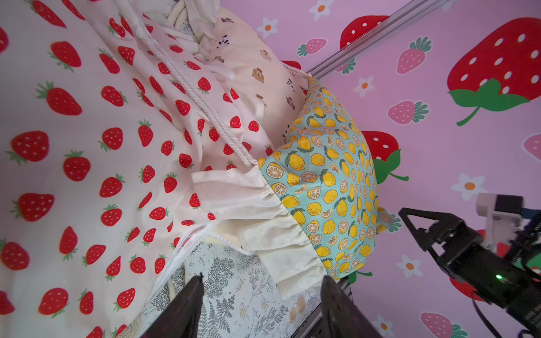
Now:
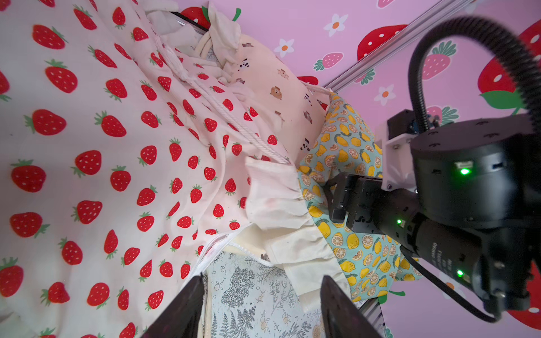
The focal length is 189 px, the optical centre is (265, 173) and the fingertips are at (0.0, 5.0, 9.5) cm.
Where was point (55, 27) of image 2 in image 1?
out of view
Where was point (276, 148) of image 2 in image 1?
[258, 135]
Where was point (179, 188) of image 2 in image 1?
[151, 177]
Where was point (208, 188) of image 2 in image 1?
[184, 176]
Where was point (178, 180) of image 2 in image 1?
[150, 167]
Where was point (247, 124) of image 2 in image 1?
[226, 108]
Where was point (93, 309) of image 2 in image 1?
[47, 318]
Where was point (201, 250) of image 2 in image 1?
[178, 242]
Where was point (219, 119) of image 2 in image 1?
[193, 101]
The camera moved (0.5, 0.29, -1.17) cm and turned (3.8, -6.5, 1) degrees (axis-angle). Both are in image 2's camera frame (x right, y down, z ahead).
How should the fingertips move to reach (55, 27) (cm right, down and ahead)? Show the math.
Match in image 1: out of view, so can't triangulate
Estimated depth ≈ 13.8 cm
Right of the camera ≈ -15.3 cm
Down from the camera ≈ -10.1 cm
Offset = (right, down, depth) - fingertips = (-15.3, -10.1, 13.8) - (0.0, 5.0, 9.5) = (-15.3, -15.1, 4.3) cm
Is that point where the fingertips would close? no
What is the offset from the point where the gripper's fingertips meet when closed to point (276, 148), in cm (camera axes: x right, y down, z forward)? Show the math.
Match in image 1: (258, 135)
Lens distortion: small
Corrected for the turn = (258, 135) rotated by (-3.8, 6.5, -1) degrees = (279, 148)
Shift in x = 279 - 276 = 3 px, too small to triangulate
Estimated depth ≈ 26.1 cm
Right of the camera ≈ 1.6 cm
Down from the camera ≈ -3.3 cm
Offset = (right, down, depth) - fingertips = (1.6, -3.3, 26.1) - (0.0, 5.0, 9.5) = (1.6, -8.3, 16.6) cm
Is that point where the fingertips would close? no
